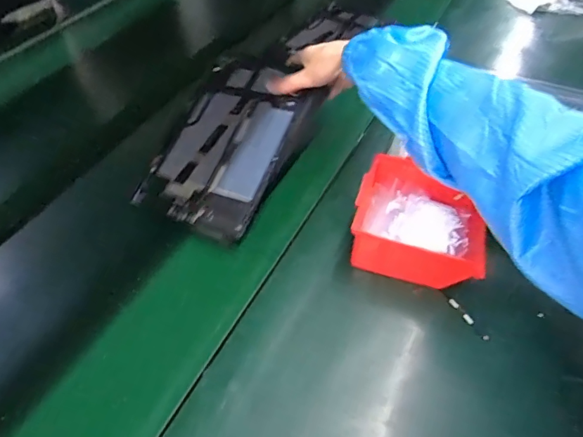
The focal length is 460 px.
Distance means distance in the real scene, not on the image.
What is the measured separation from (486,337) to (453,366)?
0.050m

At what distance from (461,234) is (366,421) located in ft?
0.731

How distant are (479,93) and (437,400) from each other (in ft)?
0.900

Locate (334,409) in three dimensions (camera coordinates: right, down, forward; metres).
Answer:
(0.037, 0.167, 0.398)

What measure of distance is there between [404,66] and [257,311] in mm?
282

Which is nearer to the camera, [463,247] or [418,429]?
[418,429]

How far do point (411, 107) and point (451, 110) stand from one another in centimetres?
3.7

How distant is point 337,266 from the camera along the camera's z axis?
1.663 ft

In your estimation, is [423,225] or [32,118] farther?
[32,118]

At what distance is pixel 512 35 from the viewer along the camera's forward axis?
889 mm

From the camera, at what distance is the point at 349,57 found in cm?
48.7

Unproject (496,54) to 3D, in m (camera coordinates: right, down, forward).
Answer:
(0.404, -0.324, 0.901)

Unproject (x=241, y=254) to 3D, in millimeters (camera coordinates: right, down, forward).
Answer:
(-56, 41, 515)

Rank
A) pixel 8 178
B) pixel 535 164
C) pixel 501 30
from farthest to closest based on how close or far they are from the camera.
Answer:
pixel 501 30 → pixel 8 178 → pixel 535 164

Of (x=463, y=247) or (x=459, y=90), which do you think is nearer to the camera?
(x=459, y=90)

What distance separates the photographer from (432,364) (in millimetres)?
426

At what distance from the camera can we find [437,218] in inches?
19.69

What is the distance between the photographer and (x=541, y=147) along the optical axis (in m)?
0.360

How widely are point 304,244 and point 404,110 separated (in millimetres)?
181

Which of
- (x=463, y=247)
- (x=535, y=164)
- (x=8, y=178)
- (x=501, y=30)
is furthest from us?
(x=501, y=30)

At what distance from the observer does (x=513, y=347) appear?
43.8 centimetres

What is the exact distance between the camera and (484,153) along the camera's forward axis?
1.290ft

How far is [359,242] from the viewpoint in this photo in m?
0.462
